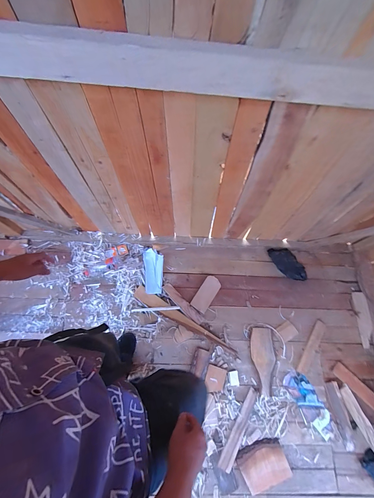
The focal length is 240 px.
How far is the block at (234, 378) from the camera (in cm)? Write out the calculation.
Edge pixels: (232, 370), (235, 386)
Physical span ≈ 8.2 cm
Apparent span = √((235 - 232)² + (386 - 370)²) = 16 px
Depth = focal length × physical span / apparent span = 240 × 8.2 / 16 = 123.0 cm
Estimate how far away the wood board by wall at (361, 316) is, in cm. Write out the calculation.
Edge pixels: (355, 291), (369, 349)
Physical span ≈ 34.0 cm
Apparent span = √((369 - 355)² + (349 - 291)²) = 60 px
Depth = focal length × physical span / apparent span = 240 × 34.0 / 60 = 136.0 cm
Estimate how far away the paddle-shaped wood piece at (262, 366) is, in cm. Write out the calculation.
Edge pixels: (258, 327), (269, 396)
Physical span ≈ 36.8 cm
Apparent span = √((269 - 258)² + (396 - 327)²) = 70 px
Depth = focal length × physical span / apparent span = 240 × 36.8 / 70 = 126.2 cm
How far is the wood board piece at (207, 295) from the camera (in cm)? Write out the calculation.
Edge pixels: (216, 278), (196, 309)
Physical span ≈ 21.5 cm
Apparent span = √((216 - 196)² + (309 - 278)²) = 37 px
Depth = focal length × physical span / apparent span = 240 × 21.5 / 37 = 139.5 cm
